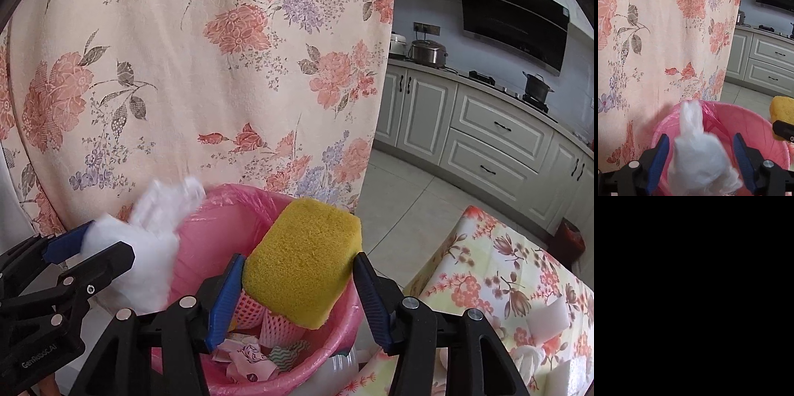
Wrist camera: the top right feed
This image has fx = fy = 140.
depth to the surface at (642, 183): 0.065 m
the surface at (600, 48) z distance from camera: 0.105 m
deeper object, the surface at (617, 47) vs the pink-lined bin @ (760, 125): the pink-lined bin @ (760, 125)
